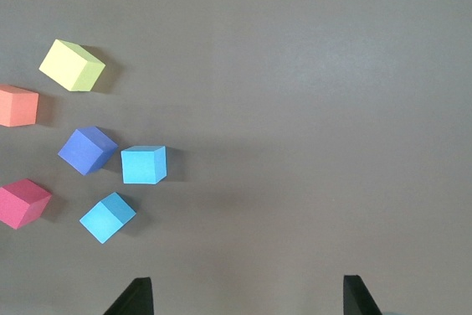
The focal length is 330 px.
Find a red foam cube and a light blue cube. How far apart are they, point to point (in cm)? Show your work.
Red foam cube: at (17, 101), depth ≈ 56.3 cm
Light blue cube: at (110, 213), depth ≈ 59.2 cm
Offset in the image plane ≈ 25.0 cm
Depth offset = 59.2 - 56.3 = 2.9 cm
Total distance = √(offset in the image plane² + depth offset²) = √(25.0² + 2.9²) = 25.2 cm
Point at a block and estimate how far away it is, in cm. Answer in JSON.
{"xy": [68, 64], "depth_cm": 53.5}
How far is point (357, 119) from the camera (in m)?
0.606
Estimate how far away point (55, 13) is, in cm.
57.8
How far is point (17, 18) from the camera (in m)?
0.581
